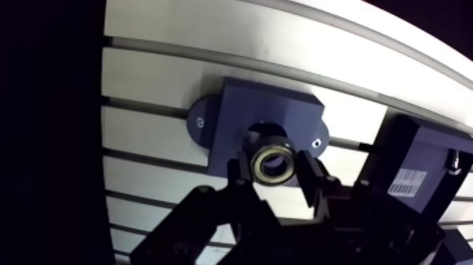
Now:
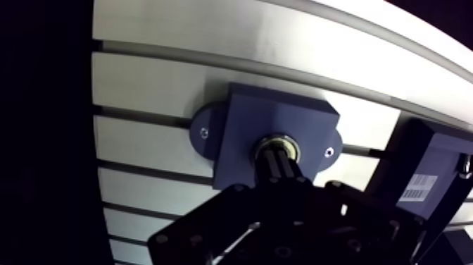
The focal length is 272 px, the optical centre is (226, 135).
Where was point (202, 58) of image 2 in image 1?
[202, 55]
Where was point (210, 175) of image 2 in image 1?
[205, 164]
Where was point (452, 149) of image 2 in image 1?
[440, 144]
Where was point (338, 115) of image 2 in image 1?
[323, 106]
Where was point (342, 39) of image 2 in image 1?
[330, 38]
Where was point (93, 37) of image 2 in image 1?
[105, 34]
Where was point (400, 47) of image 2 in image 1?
[385, 46]
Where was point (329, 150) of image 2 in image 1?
[316, 141]
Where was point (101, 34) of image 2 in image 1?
[111, 31]
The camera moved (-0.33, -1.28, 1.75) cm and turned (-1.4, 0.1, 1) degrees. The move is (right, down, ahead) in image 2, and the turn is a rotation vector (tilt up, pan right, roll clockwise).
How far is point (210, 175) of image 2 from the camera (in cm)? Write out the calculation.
In image 1: (205, 164)
Lens distortion: small
Corrected for the turn = (205, 164) rotated by (1.4, -0.1, -1) degrees = (205, 158)
Disparity in y = 158 − 175 = -17 px
Pixels from centre = 158 − 135 = 23 px
Depth = (focal length × move down − pixels from centre × move ahead) / disparity = (272 × (-1.28) − 23 × 1.75) / (-17) = (-348.16 − 40.25) / (-17) = -388.41 / (-17) = 22.8 cm
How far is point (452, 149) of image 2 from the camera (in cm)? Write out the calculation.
In image 1: (440, 144)
Lens distortion: too large to triangulate
Depth by eye ≈ 18.2 cm
